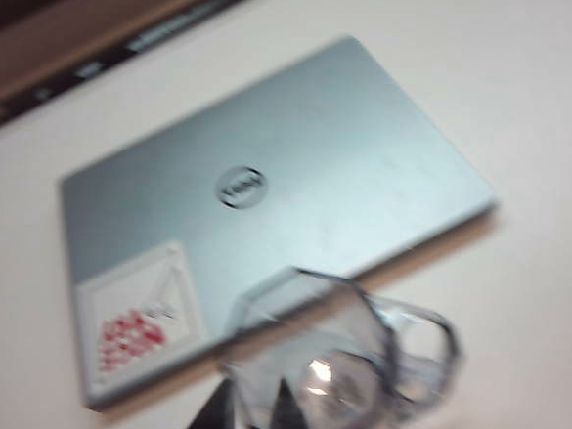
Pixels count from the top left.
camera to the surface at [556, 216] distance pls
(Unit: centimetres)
Looks like 30.5 cm.
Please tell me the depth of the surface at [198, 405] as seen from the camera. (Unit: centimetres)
30.7 cm from the camera.
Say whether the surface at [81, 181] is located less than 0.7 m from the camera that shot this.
Yes.
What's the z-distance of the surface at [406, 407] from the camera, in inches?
It's roughly 10.6 in from the lens.
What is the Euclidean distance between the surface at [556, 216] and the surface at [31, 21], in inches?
~24.4 in
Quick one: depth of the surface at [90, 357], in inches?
I'd say 12.9 in.
